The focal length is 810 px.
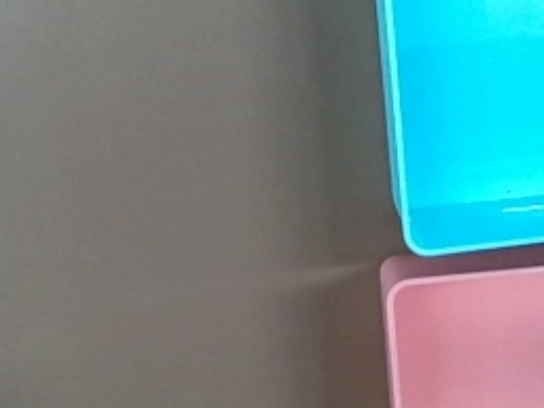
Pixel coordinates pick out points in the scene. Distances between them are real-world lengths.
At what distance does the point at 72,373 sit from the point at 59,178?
0.149 metres

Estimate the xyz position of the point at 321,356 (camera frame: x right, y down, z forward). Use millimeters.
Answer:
(36, 114, 608)

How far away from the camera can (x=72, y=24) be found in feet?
1.866

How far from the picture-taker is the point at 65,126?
0.580 meters

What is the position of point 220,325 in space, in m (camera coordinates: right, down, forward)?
(-0.039, 0.090, 0.604)

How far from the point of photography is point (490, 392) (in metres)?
0.613

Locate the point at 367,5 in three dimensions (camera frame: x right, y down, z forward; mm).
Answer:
(66, -139, 568)

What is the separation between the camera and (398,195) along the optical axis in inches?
20.55

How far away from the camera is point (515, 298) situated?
1.973 feet

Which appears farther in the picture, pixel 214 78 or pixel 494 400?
pixel 494 400

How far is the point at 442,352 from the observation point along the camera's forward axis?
23.90 inches

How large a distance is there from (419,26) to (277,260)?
0.642 feet

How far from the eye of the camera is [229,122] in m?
0.580

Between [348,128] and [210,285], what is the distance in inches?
6.01

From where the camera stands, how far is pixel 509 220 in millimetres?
533

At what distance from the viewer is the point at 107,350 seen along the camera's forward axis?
606mm

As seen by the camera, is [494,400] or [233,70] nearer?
[233,70]

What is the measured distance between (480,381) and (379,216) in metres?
0.147

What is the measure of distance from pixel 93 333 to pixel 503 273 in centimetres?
29.8

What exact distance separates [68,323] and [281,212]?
0.180 m
